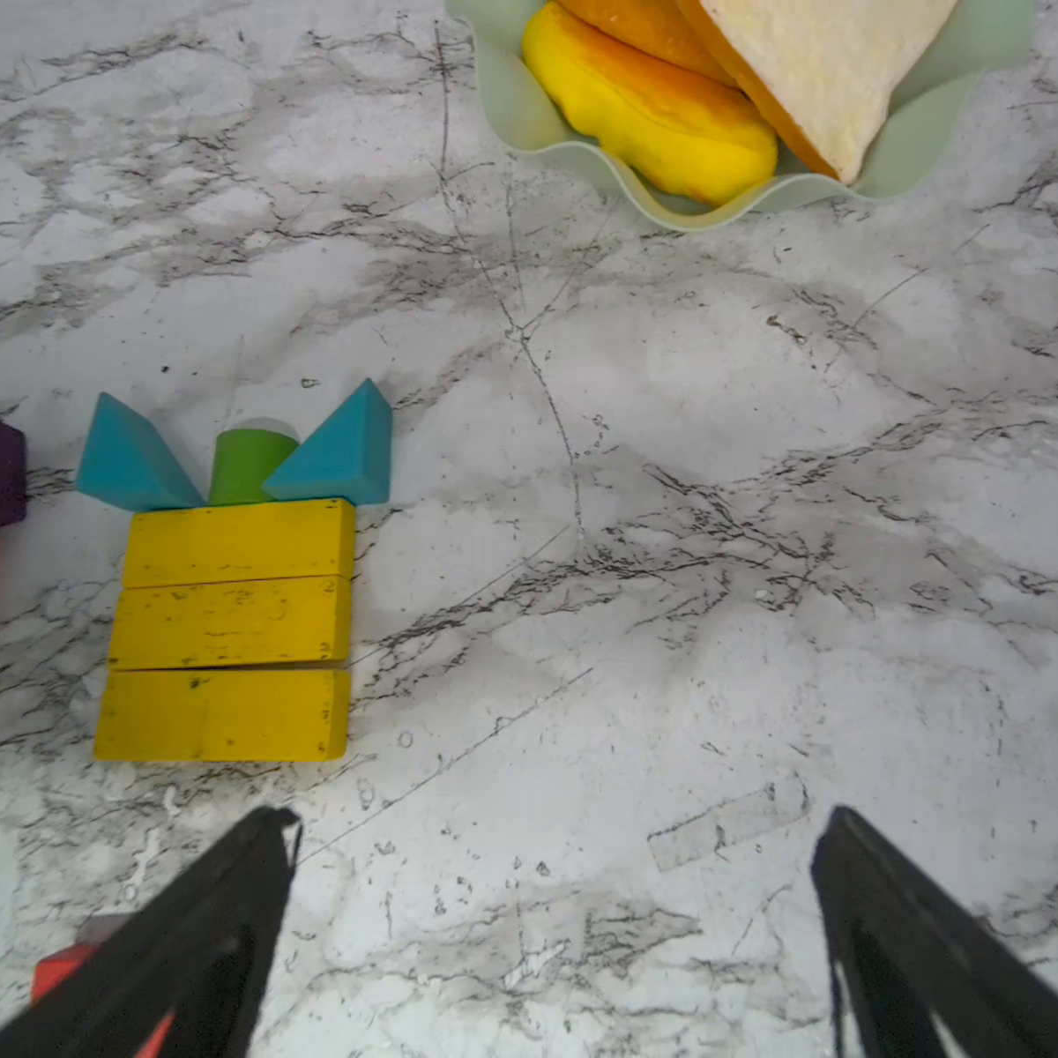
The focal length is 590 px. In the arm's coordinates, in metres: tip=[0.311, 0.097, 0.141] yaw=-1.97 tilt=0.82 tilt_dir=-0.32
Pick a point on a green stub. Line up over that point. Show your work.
Green stub: pixel (249, 467)
Going straight down, the gripper lands at: (589, 795)
Gap right in the image ≈ -0.139 m
Gap up in the image ≈ 0.117 m
Image right, in the arm's axes = (cos(yaw), sin(yaw)) = (cos(-1.97), sin(-1.97)) = (-0.389, -0.921)
Image up, in the arm's axes = (-sin(yaw), cos(yaw)) = (0.921, -0.389)
Move = gap right × image right + gap up × image up = -0.139 × (-0.389, -0.921) + 0.117 × (0.921, -0.389) = (0.162, 0.083) m
Goal = tip + move = (0.311, 0.097) + (0.162, 0.083) = (0.473, 0.180) m
Distance to move = √(0.162² + 0.083²) = 0.182 m
Lined up before the move (within 0.02 m)? 0.182 ≥ 0.02, so no
